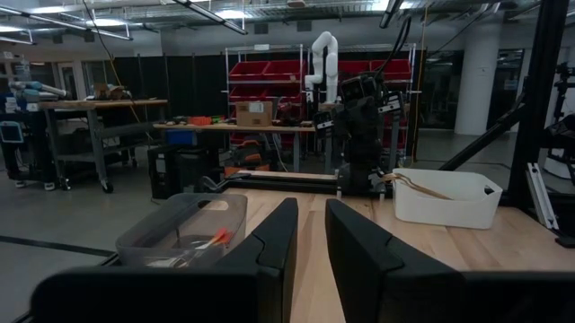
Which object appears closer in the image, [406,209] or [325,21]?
[406,209]

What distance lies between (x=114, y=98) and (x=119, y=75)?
1669 millimetres

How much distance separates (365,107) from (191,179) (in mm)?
2683

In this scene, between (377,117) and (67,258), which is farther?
(67,258)

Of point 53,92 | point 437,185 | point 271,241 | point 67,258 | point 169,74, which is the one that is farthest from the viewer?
point 169,74

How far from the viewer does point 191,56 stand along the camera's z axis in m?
4.830

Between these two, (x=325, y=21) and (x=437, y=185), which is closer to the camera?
(x=437, y=185)

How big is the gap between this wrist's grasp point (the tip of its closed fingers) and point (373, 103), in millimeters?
487

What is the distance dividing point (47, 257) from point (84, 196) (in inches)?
53.89

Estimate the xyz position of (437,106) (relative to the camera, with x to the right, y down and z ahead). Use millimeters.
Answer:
(2622, -1028, 5134)

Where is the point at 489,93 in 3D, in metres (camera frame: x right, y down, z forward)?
(3.394, -1.198, 4.891)

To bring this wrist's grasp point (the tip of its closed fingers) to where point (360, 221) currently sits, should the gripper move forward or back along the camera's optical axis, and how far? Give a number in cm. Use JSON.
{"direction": "back", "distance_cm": 2.5}

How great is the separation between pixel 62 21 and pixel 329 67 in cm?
493.1

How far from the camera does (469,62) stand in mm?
4892

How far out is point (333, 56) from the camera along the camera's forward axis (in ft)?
8.305

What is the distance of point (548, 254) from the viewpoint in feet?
1.580

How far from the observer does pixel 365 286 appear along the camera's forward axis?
6.9 centimetres

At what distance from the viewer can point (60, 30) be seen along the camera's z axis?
4956mm

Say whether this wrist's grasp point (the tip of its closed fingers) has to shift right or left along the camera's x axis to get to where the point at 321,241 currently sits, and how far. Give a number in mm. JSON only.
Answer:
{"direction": "right", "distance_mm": 47}

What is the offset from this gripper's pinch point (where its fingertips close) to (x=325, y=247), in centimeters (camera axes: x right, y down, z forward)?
(5.3, 12.6, 39.8)

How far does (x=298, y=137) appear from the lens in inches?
122.10

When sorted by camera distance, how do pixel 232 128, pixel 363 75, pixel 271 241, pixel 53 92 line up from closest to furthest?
pixel 271 241 < pixel 363 75 < pixel 232 128 < pixel 53 92

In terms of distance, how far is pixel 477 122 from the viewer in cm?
502.0

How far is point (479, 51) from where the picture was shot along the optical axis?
15.816 ft

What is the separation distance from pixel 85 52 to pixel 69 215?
11.721 ft

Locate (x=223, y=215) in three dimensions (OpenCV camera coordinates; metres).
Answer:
(-0.122, 0.096, 0.539)

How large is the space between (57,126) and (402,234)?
3.954m
